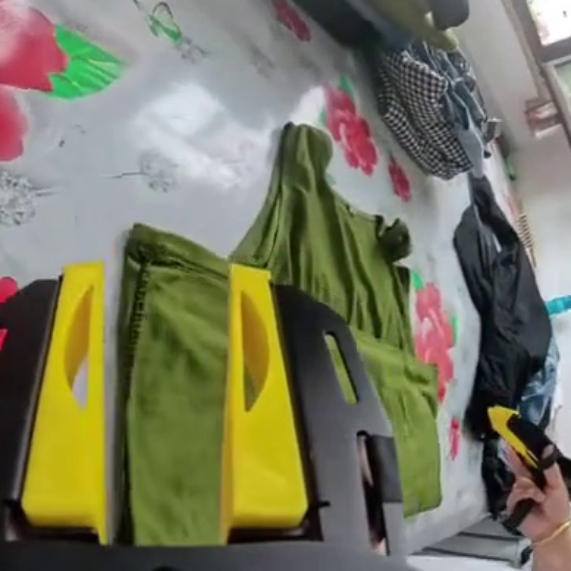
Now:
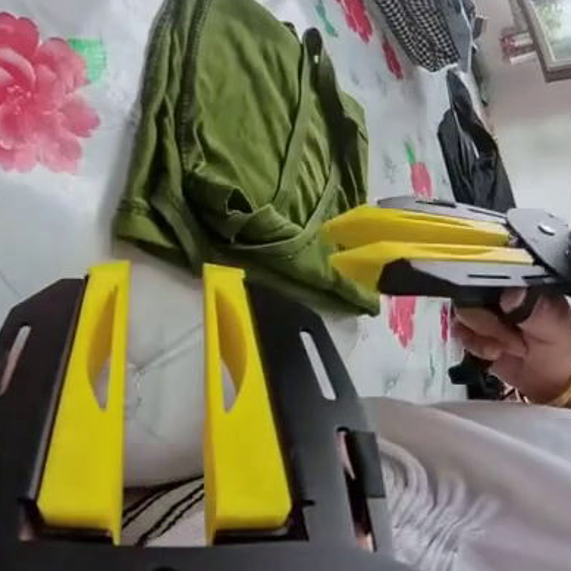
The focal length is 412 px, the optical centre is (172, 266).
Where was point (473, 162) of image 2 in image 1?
[494, 257]
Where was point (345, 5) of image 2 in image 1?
[346, 141]
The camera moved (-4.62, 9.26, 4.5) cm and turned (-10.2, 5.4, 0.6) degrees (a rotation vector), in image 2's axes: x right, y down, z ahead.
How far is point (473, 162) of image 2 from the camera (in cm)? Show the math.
Match in image 1: (494, 257)
Lens distortion: too large to triangulate
Depth by eye ≈ 99.3 cm
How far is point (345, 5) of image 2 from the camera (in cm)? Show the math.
Match in image 1: (346, 141)
Lens distortion: too large to triangulate
Depth by eye ≈ 49.7 cm
